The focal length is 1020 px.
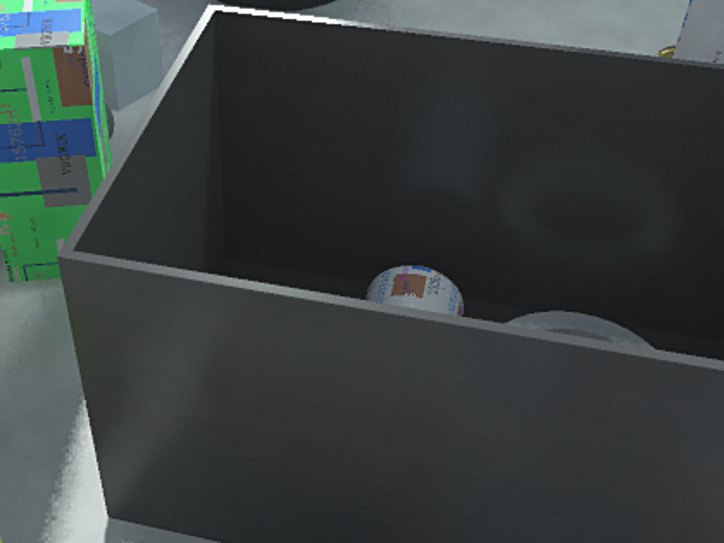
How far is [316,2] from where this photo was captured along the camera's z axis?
0.87 metres

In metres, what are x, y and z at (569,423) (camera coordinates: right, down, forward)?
(0.075, 0.056, 0.382)

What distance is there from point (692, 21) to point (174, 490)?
0.42 meters

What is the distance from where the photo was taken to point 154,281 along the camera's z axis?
0.37 meters

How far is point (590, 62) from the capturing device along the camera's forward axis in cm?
50.4

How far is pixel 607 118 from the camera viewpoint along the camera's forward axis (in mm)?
522

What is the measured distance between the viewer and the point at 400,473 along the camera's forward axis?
42.0 centimetres

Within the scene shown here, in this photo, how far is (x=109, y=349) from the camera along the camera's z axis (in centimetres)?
40.3

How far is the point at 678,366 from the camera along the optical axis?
354 mm

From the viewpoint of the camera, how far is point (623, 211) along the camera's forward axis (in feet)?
1.82

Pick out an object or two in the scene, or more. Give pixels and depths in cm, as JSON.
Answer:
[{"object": "box", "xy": [35, 107], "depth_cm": 53.1}]

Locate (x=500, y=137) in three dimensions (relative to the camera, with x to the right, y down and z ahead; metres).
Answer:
(0.070, -0.068, 0.539)
